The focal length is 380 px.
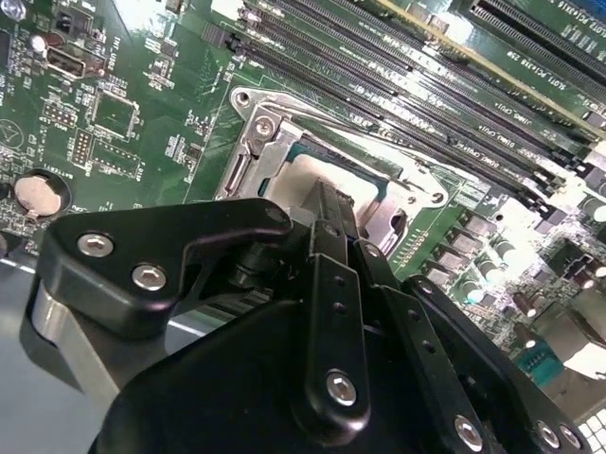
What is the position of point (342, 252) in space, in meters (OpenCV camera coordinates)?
(0.013, 0.009, 0.116)

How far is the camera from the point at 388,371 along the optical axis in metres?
0.084

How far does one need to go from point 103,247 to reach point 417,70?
4.95 inches

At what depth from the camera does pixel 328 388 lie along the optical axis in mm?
64

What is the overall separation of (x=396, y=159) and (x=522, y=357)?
0.145 m

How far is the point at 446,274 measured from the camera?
181mm

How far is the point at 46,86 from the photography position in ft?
0.494

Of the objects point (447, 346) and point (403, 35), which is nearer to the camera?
point (447, 346)

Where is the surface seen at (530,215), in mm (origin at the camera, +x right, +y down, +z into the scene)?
(106, -4, 173)

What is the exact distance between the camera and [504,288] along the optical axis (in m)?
0.192

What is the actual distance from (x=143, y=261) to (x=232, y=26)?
3.86 inches

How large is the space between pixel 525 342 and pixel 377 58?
0.163m

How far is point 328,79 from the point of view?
0.476 feet

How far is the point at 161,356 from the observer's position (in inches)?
2.78

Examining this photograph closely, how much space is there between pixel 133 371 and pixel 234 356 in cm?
1.8

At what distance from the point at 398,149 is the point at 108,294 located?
0.416 ft

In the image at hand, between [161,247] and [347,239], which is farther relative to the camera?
[347,239]

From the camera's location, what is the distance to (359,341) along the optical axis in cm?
7.8

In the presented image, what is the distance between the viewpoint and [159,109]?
15.4cm

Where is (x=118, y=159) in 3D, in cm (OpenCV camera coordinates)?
(-8.0, -2.9, 16.4)

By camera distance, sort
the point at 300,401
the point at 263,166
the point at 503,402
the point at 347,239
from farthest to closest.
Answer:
the point at 263,166 > the point at 347,239 > the point at 503,402 > the point at 300,401

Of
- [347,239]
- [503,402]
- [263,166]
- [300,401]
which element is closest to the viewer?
[300,401]

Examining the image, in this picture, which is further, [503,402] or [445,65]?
[445,65]
